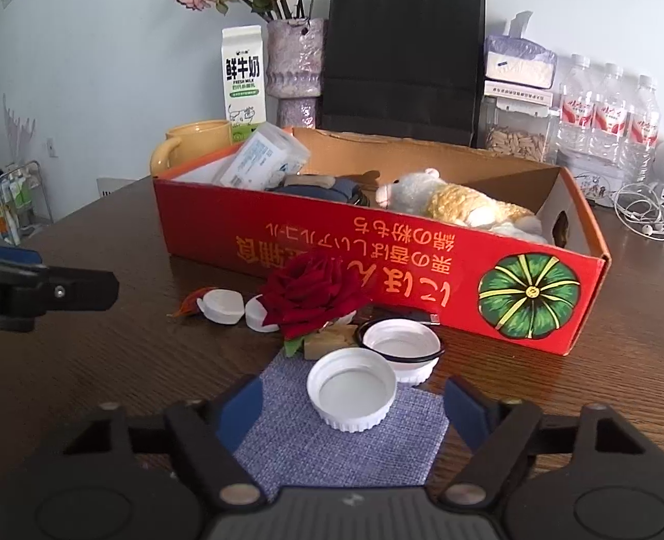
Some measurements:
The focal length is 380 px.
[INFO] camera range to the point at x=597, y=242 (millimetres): 185
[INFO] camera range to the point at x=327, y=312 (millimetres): 193
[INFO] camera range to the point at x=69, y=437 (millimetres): 64
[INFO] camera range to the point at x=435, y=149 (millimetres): 397
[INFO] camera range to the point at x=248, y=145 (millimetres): 312
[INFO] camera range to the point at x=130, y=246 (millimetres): 345
